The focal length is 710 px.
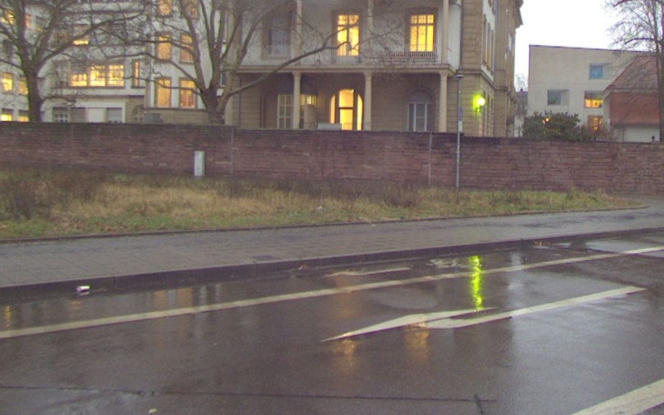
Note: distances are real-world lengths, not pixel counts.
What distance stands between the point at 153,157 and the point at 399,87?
16216mm

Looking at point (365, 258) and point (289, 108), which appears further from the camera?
point (289, 108)

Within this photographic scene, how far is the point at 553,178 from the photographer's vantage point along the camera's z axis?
99.3 feet

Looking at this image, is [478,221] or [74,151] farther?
[74,151]

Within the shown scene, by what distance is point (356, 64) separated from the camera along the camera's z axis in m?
41.0

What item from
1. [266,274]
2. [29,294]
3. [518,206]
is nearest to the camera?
[29,294]

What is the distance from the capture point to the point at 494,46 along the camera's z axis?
51.2 m

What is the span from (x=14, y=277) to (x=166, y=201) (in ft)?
22.9

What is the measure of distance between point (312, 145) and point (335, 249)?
2096 centimetres

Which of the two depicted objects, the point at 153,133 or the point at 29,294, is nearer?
the point at 29,294

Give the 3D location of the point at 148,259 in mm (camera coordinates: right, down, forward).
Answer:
(-2424, 661, 9604)

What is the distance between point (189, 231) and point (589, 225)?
9.06 meters

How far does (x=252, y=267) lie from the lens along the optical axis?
9861mm

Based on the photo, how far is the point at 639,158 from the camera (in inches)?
1204

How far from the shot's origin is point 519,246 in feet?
43.6

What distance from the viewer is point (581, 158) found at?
30.2m

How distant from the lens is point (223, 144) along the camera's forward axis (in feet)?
109

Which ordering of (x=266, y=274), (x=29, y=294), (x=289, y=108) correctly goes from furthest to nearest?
(x=289, y=108), (x=266, y=274), (x=29, y=294)

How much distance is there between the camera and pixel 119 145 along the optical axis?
35111mm

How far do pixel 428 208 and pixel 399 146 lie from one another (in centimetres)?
1317

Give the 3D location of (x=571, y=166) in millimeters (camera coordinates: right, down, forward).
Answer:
(10357, -1687, 30233)

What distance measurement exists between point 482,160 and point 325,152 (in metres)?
6.89

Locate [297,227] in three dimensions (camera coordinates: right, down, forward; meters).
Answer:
(-0.65, 0.35, 13.53)
